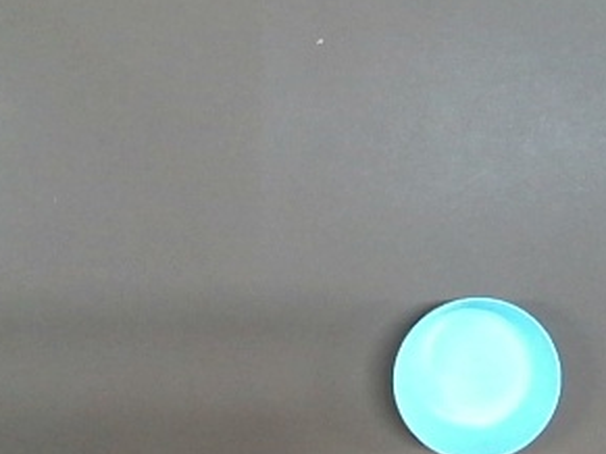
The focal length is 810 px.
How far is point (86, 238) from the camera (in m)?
0.625
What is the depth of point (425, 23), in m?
0.595
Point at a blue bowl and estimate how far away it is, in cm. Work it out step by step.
Location: (480, 361)
Opposite edges: (394, 380), (561, 380)
Size in the image = 561 - 394 = 167 px
Actual size ≈ 12.2 cm
Distance = focal length * actual size / size in the image = 810 * 12.2 / 167 = 59.2 cm
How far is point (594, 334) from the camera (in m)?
0.620
